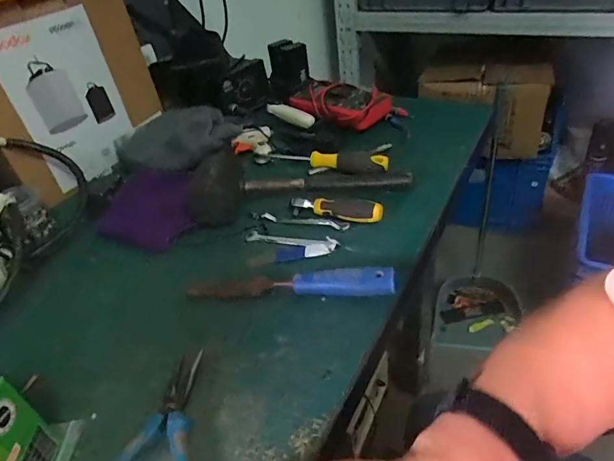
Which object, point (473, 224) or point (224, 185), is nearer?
point (224, 185)

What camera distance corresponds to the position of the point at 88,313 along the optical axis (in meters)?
0.477

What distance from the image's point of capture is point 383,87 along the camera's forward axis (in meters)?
1.983

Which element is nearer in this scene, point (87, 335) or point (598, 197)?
point (87, 335)

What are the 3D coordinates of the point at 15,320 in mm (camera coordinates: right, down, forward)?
(-319, 98, 476)

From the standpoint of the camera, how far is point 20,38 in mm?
576

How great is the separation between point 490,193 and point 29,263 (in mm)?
1484

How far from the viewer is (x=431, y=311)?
140.2 cm

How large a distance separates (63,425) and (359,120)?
574mm

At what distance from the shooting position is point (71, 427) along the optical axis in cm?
37.8

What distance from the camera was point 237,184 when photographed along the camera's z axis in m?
0.589

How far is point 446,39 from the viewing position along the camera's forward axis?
60.53 inches

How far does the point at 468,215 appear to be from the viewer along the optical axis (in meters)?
1.661

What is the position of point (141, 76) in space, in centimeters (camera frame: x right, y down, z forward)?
(-28.1, -26.1, 74.2)

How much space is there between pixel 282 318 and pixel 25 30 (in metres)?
0.515

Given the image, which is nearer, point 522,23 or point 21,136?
point 21,136

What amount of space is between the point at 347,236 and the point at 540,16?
4.221 ft

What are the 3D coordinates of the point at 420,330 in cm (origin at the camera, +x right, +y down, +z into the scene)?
(34.9, 30.9, 134.3)

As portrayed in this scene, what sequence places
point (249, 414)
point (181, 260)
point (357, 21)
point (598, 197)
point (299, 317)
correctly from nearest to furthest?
point (249, 414) → point (299, 317) → point (181, 260) → point (598, 197) → point (357, 21)

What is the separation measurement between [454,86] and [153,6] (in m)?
0.985

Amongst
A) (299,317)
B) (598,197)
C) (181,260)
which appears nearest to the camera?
(299,317)

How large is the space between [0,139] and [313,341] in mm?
516

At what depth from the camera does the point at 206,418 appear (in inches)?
14.48
